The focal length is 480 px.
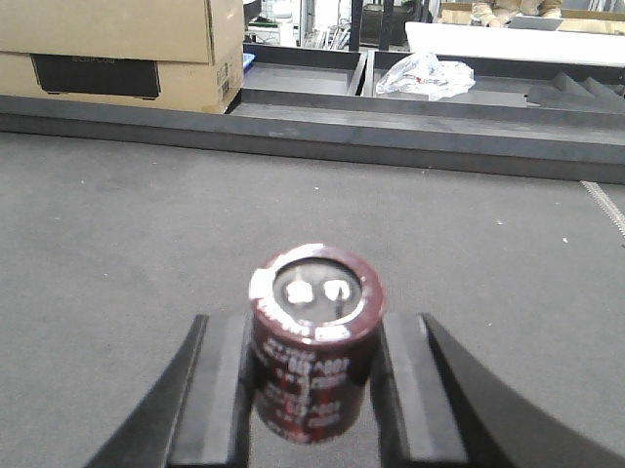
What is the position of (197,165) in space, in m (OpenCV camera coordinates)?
(-0.216, -0.099, 0.911)

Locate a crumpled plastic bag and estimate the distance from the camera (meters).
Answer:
(425, 73), 1.531 meters

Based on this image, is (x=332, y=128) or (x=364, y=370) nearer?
(x=364, y=370)

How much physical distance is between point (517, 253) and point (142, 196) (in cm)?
59.8

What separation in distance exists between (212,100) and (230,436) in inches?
36.80

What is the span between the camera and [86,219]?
745 mm

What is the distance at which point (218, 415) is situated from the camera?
0.082 metres

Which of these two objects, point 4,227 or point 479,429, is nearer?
point 479,429

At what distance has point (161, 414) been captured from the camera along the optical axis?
82 millimetres

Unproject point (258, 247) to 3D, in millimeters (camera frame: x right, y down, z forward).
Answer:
(-79, 43, 701)

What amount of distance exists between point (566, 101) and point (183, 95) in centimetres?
120.5

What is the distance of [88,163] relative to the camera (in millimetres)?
903

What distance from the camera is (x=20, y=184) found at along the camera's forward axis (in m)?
0.828

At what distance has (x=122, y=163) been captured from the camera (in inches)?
35.70

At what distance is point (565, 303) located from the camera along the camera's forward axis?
619 mm

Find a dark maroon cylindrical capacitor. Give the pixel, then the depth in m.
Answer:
(314,341), 0.100 m

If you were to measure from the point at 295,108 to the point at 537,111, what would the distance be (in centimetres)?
57.2

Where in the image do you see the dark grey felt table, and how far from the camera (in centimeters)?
(146, 224), 73.8 centimeters

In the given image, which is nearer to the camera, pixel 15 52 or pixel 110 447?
pixel 110 447

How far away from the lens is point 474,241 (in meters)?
0.732
